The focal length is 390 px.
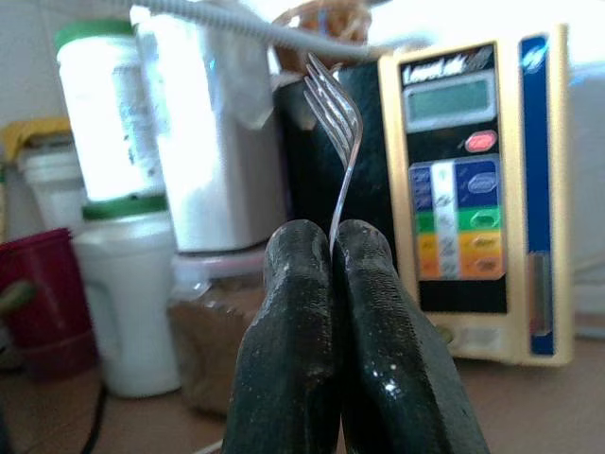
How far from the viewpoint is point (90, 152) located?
1.216 feet

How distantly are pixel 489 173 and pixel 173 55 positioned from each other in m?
0.269

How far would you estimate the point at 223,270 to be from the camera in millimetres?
303

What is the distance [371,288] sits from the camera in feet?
0.222

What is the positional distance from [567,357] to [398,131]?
235mm

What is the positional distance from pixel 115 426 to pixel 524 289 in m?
0.374

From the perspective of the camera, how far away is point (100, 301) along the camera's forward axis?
1.223 feet

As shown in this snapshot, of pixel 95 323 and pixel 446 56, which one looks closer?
pixel 446 56

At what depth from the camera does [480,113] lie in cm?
29.6

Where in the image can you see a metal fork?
(339, 124)

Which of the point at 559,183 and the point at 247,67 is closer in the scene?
the point at 559,183

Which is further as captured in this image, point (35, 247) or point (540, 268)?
point (35, 247)

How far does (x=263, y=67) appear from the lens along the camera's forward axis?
34.3 cm

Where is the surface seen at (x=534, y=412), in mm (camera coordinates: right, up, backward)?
(179, -147, -296)

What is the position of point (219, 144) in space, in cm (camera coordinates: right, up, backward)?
(-6.9, 6.5, -30.6)

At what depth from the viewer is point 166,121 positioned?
31.7cm

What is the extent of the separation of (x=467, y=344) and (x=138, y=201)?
12.93 inches

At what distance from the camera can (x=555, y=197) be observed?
289 millimetres
